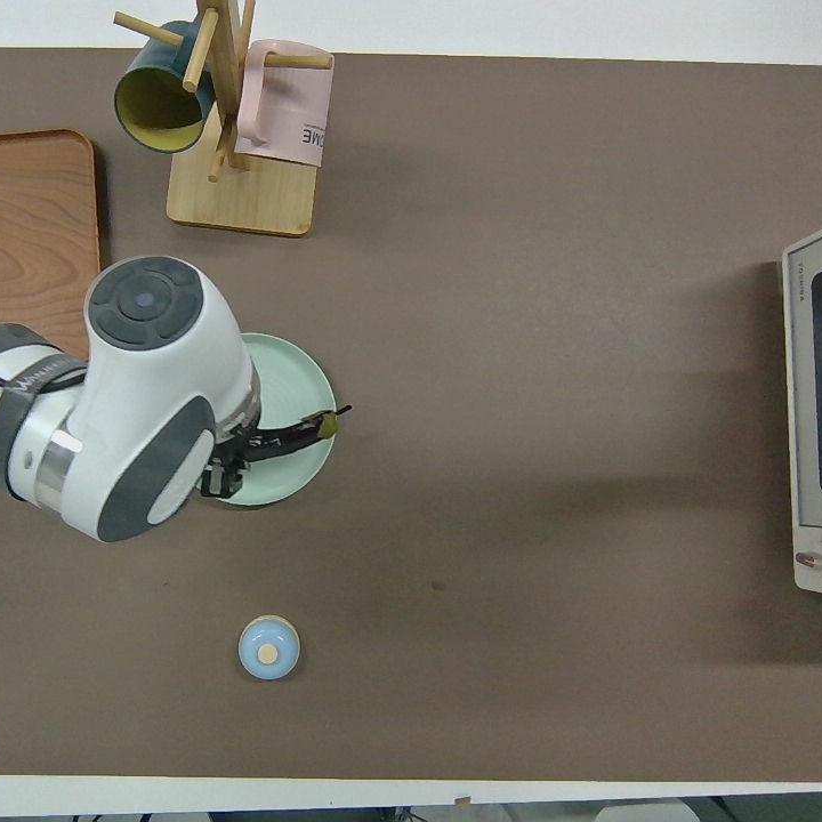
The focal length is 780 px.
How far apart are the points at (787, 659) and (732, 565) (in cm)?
11.4
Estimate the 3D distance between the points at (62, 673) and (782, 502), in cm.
79.5
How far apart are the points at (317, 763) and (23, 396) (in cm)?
54.7
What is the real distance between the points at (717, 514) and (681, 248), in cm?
29.8
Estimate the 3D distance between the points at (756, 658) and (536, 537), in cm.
26.9
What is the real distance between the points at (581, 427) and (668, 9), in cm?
49.6
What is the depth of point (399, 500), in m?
0.84
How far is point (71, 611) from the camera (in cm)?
83.8
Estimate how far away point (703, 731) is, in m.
0.82
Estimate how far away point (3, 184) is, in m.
0.87
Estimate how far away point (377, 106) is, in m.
0.88
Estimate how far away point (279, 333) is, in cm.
85.3
